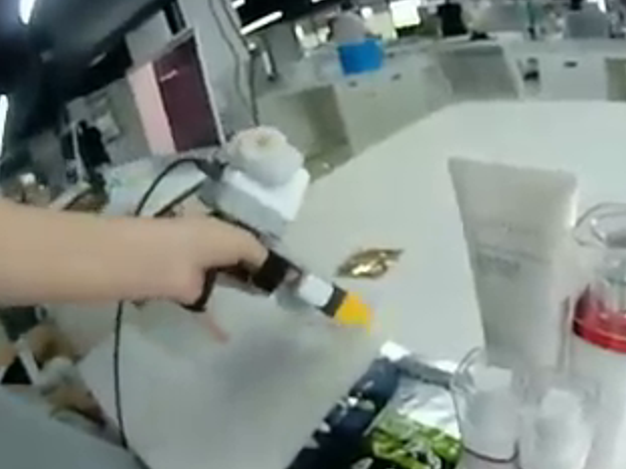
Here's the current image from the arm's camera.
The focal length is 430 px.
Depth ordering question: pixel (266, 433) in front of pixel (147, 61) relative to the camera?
Yep.
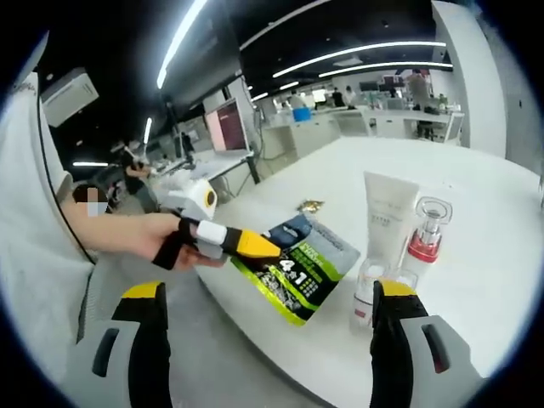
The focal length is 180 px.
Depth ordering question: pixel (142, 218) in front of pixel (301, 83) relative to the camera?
Yep.
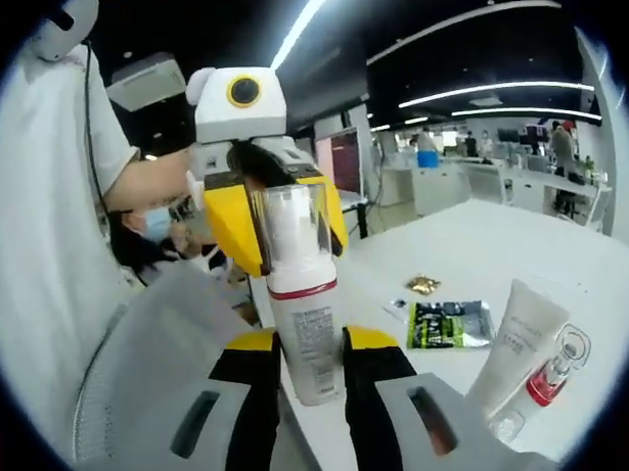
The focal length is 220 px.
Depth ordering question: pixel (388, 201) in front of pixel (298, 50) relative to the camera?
Nope.
